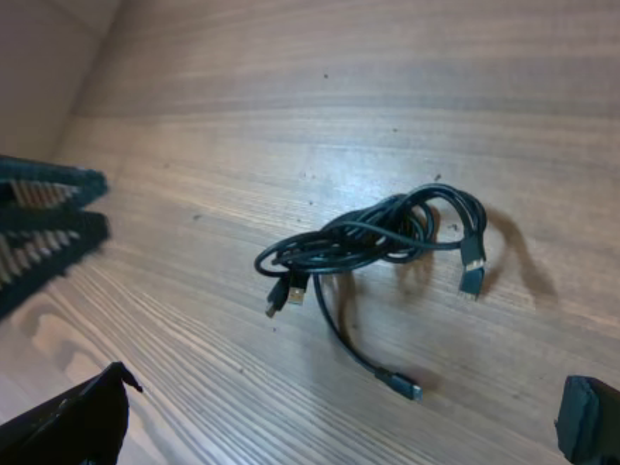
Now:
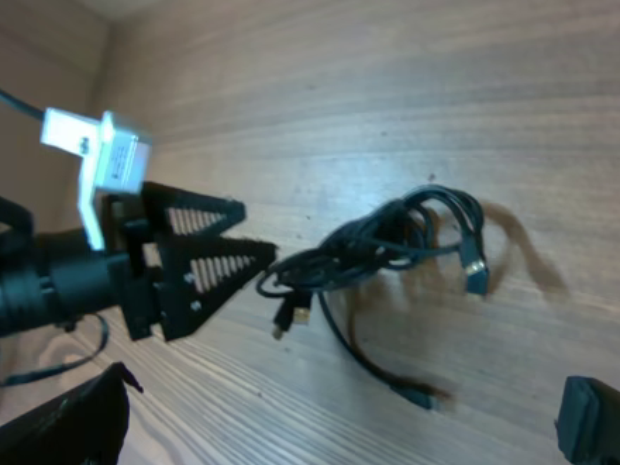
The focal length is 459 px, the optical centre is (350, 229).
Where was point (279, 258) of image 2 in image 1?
[279, 239]
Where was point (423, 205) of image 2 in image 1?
[427, 202]
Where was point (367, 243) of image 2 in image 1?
[369, 232]
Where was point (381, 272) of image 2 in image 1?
[377, 263]
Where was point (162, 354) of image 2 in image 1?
[145, 323]
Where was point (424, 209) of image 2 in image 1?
[428, 206]
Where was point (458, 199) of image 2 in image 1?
[464, 200]
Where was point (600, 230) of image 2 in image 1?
[595, 245]
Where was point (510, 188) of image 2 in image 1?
[513, 196]
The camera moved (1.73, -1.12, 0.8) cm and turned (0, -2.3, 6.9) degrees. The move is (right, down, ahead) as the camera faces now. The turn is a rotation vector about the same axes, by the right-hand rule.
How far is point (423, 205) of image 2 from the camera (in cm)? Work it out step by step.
Match in image 1: (427, 202)
Lens distortion: small
With the camera's turn undone = (427, 202) rotated by (0, 2.3, -6.9) degrees = (442, 192)
Disparity in x = 442 - 423 = 19 px
Pixels from centre = 442 - 350 = 92 px
Depth = (focal length · move right - pixels from centre · move ahead) / disparity = (459 · 1.73 - 92 · 0.8) / 19 = (794.07 - 73.6) / 19 = 720.47 / 19 = 37.9 cm
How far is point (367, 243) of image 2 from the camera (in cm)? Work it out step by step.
Match in image 1: (369, 232)
Lens distortion: small
With the camera's turn undone = (369, 232) rotated by (0, 2.3, -6.9) degrees = (388, 229)
Disparity in x = 388 - 367 = 21 px
Pixels from centre = 388 - 350 = 38 px
Depth = (focal length · move right - pixels from centre · move ahead) / disparity = (459 · 1.73 - 38 · 0.8) / 21 = (794.07 - 30.4) / 21 = 763.67 / 21 = 36.4 cm
